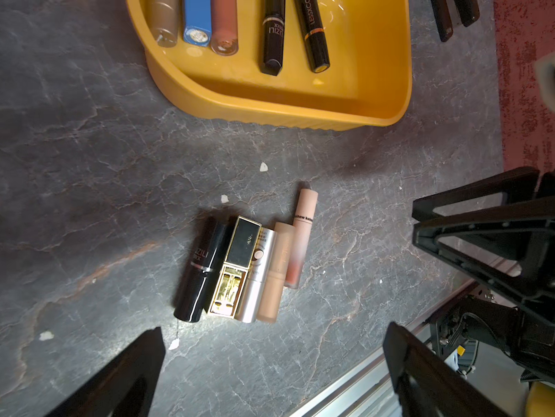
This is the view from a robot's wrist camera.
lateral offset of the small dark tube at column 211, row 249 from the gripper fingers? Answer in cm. For the fingers to line up with the small dark tube at column 211, row 249, the hand should shift 4.9 cm to the left.
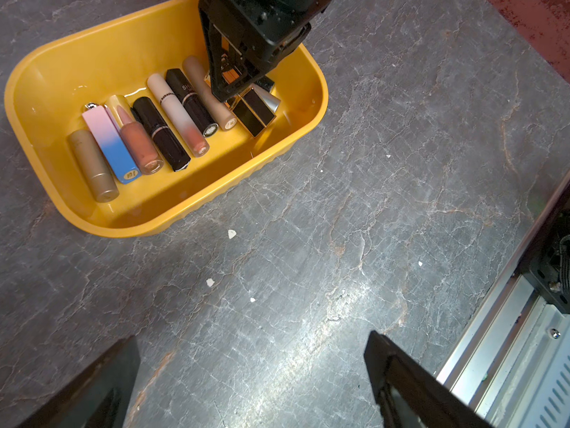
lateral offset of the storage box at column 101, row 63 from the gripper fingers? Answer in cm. For the fingers to line up with the storage box at column 101, row 63, the hand should shift 13.8 cm to the left.
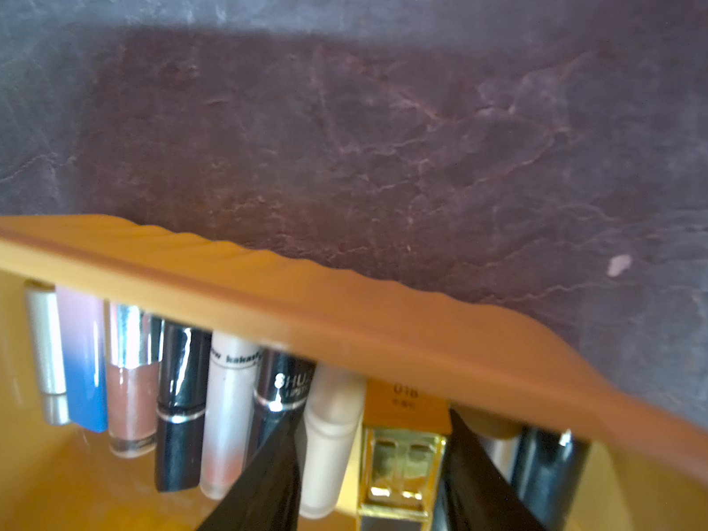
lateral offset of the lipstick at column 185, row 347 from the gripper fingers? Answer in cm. For the fingers to line up with the lipstick at column 185, row 347, the hand should shift 6.9 cm to the left.
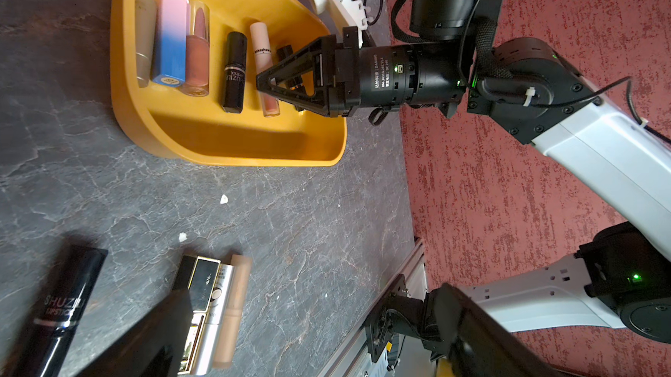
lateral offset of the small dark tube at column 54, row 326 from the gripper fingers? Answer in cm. For the fingers to line up with the small dark tube at column 54, row 326, the hand should shift 14.8 cm to the left.
